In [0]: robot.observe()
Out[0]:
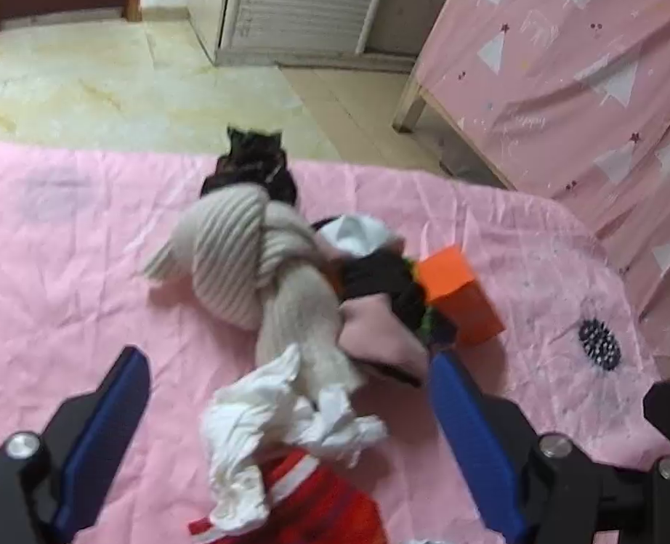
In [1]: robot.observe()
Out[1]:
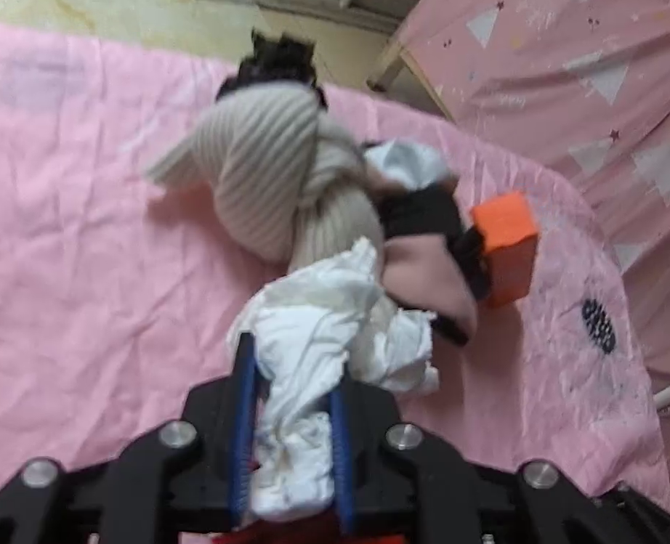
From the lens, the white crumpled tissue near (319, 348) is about one hundred three millimetres away.
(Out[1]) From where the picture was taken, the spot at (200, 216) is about one hundred eighty-seven millimetres away.
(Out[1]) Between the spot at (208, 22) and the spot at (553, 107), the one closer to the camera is the spot at (553, 107).
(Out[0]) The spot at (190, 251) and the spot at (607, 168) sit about one thousand three hundred sixty millimetres from each other.
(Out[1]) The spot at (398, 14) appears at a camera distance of two thousand two hundred thirty-three millimetres.
